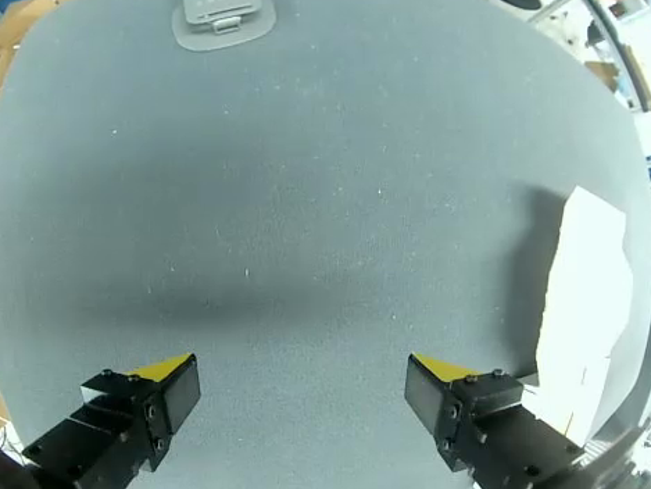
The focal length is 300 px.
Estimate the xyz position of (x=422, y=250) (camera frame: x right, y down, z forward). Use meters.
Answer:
(0.070, 0.004, 0.203)

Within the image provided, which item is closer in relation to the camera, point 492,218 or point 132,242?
point 132,242

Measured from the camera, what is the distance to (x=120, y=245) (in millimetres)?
162

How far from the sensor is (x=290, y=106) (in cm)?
18.7

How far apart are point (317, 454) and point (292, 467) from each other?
0.023 meters

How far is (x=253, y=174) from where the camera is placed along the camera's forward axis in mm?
181

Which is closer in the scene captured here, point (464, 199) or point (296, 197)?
point (296, 197)

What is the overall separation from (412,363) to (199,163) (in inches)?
6.64

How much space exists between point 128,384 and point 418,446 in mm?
239

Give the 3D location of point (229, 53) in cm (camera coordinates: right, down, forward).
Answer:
(-6.9, -14.7, 17.9)

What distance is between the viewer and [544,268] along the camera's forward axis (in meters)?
0.232

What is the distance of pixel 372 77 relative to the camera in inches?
7.88

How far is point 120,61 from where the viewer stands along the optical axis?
0.524ft

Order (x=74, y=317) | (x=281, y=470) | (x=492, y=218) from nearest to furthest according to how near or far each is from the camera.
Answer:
(x=74, y=317) → (x=281, y=470) → (x=492, y=218)

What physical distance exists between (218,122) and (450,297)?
8.26 inches

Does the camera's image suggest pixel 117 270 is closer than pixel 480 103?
Yes

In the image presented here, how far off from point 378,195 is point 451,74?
5.83 inches

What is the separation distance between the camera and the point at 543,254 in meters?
0.232

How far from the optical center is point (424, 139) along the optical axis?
207 millimetres

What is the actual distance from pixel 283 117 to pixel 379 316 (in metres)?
0.152

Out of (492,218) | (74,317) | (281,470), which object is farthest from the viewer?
(492,218)

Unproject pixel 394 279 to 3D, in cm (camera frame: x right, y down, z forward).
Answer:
(4.8, 2.4, 19.8)

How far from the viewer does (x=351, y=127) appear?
0.640 ft
